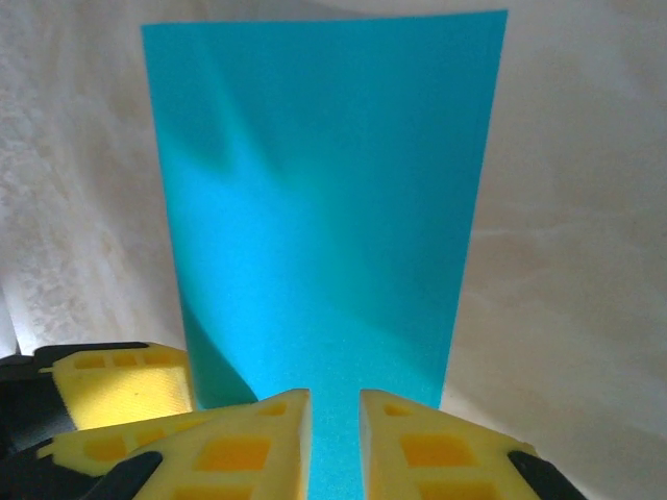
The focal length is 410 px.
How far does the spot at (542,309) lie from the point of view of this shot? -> About 0.079 meters
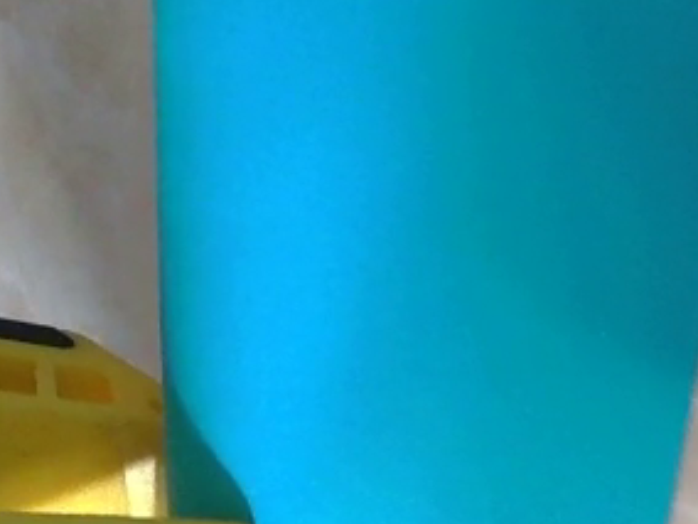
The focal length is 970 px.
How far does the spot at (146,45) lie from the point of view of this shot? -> About 0.192 meters
